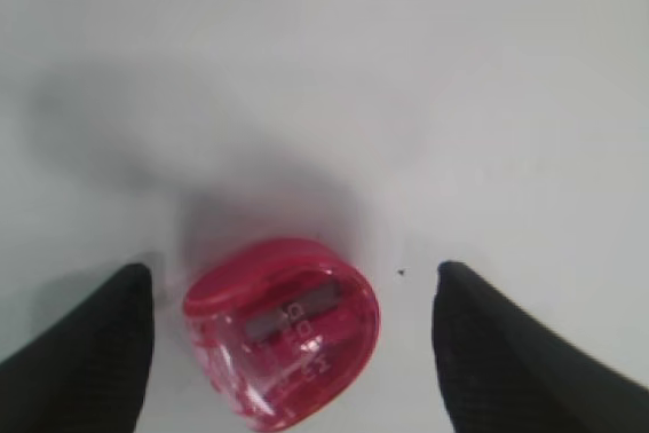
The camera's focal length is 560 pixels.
Give the lateral move that would center the gripper on the pink pencil sharpener seen at (283, 332). Tell me briefly. Answer: Probably 0.2 cm to the left.
